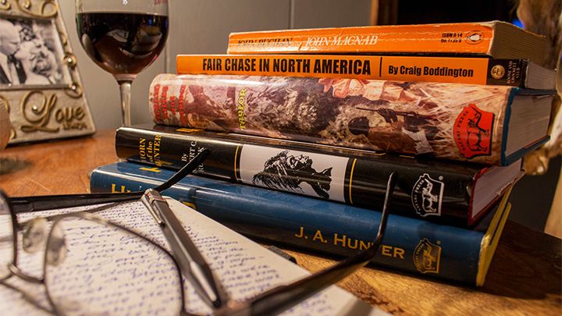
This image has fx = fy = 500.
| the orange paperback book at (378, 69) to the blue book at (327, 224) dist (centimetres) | 11 |
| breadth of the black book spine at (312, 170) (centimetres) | 3 |
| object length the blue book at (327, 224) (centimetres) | 25 |
